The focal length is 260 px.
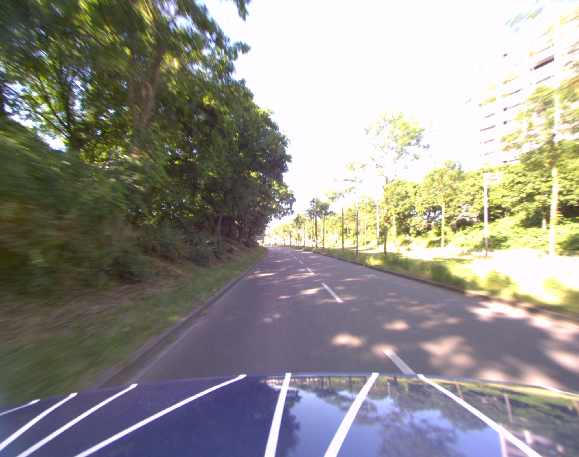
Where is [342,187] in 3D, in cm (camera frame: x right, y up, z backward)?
(486, 375, -2403)

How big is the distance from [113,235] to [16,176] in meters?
1.60

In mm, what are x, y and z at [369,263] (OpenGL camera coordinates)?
(4666, -2041, -14831)

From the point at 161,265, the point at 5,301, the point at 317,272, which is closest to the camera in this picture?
the point at 5,301

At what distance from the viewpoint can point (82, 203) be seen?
4469mm

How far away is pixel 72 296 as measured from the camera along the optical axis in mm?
4971

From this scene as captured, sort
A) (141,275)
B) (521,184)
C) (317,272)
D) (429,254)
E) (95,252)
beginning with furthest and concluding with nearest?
(521,184), (429,254), (317,272), (141,275), (95,252)

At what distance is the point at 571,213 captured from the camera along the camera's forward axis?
1075 inches

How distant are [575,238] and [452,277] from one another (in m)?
23.6

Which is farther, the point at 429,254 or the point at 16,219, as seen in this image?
the point at 429,254

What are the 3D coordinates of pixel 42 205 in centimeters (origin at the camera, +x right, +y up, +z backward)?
(-437, 40, -455)

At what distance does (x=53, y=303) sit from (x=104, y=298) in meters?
1.17

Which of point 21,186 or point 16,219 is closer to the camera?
point 21,186

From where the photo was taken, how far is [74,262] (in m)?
4.58

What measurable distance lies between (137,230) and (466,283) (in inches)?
530

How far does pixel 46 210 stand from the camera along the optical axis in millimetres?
4383

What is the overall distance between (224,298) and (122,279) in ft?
9.12

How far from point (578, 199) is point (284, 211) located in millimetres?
32707

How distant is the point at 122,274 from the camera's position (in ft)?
21.2

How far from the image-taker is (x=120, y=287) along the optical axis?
6395 mm

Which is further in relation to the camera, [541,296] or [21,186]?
[541,296]

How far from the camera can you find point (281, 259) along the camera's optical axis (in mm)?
23688

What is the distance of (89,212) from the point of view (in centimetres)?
456
